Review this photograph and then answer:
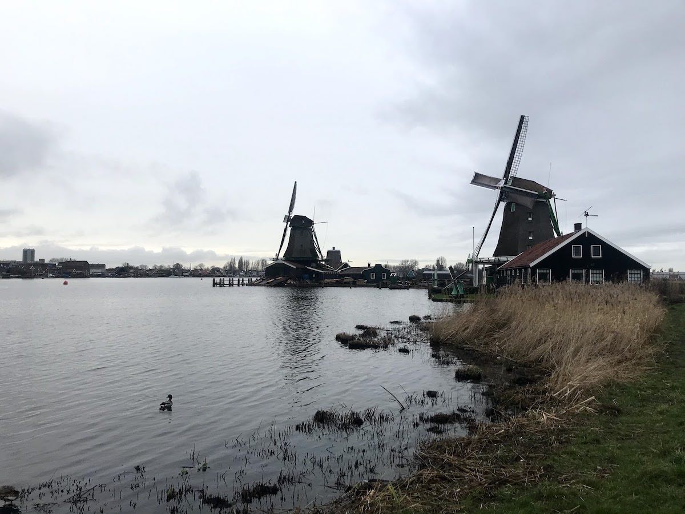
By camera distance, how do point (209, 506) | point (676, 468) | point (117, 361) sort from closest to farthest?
point (676, 468)
point (209, 506)
point (117, 361)

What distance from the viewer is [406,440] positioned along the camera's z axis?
9.20 metres

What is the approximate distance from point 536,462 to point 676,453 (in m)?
1.80

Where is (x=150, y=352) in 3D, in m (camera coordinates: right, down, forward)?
(-8.55, 4.24, 20.22)

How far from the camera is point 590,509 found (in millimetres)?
5086

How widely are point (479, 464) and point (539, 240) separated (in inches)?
1710

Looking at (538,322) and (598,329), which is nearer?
(598,329)

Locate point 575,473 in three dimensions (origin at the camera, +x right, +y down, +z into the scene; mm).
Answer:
(3182, 2948, 6180)

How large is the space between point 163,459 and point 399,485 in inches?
188

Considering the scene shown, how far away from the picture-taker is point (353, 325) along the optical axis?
3058 centimetres

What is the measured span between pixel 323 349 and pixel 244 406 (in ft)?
29.9

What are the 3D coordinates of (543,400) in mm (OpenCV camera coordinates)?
(4728, 3360, 10641)

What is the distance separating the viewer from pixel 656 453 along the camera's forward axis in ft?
20.9

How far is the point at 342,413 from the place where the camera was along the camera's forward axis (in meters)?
11.2

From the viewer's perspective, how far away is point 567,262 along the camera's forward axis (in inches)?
1398

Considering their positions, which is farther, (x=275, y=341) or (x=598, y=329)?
(x=275, y=341)

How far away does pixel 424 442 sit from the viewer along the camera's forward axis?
890cm

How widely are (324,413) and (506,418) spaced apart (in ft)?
13.6

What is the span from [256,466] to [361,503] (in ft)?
9.25

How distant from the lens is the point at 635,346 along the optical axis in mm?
13273

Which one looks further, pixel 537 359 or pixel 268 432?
pixel 537 359

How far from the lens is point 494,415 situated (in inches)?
411

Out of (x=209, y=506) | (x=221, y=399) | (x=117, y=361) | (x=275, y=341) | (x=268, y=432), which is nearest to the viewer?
(x=209, y=506)
